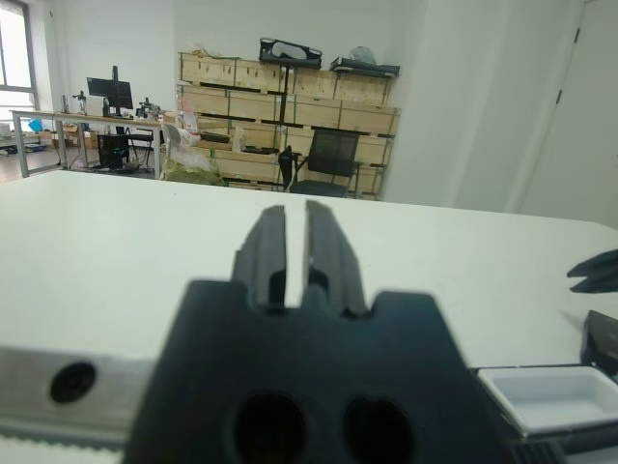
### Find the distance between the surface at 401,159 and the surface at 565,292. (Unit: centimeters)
It comes to 238.9 centimeters.

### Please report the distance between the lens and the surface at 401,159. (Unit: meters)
The camera is 2.535 meters from the surface at 401,159.

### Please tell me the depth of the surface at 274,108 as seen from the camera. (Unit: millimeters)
Looks like 2502 millimeters.

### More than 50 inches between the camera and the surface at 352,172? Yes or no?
Yes.

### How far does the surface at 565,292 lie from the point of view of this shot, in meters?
Approximately 0.351 meters.

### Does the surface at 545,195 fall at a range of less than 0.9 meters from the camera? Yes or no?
No.

